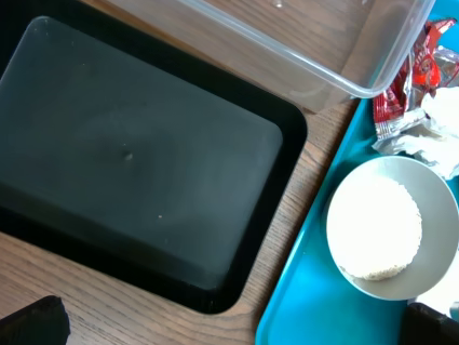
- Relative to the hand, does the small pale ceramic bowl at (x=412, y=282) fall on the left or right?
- Right!
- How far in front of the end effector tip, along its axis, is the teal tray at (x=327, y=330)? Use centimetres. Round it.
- 17 centimeters ahead.
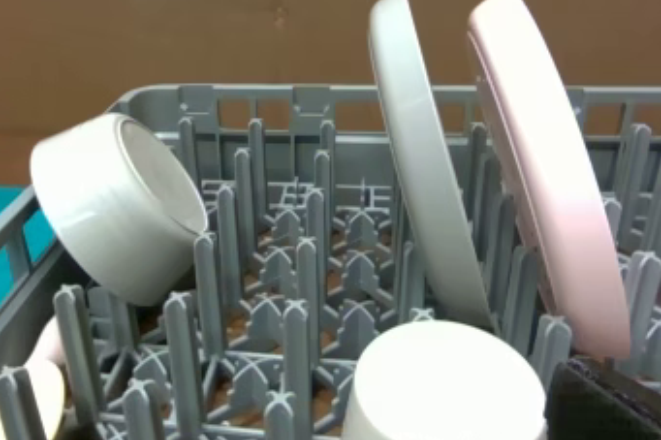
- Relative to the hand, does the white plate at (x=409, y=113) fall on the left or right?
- Right!
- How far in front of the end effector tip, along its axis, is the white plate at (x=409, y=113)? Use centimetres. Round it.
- 17 centimeters ahead.
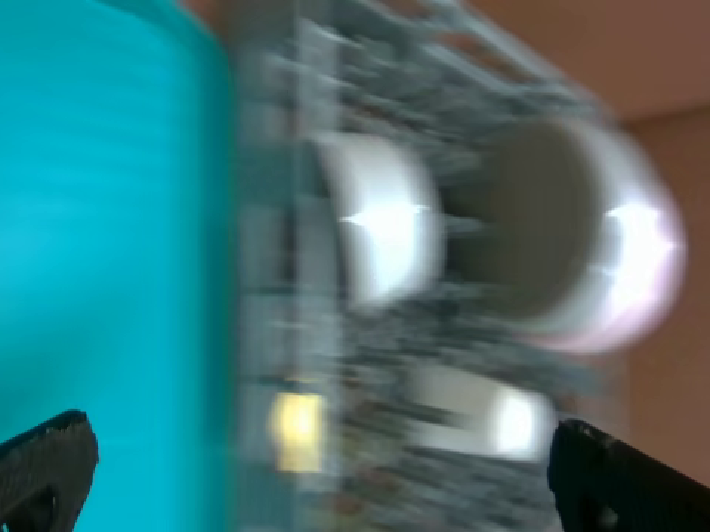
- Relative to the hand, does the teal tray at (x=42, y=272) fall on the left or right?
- Left!
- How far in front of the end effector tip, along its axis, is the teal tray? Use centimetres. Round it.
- 15 centimeters ahead.
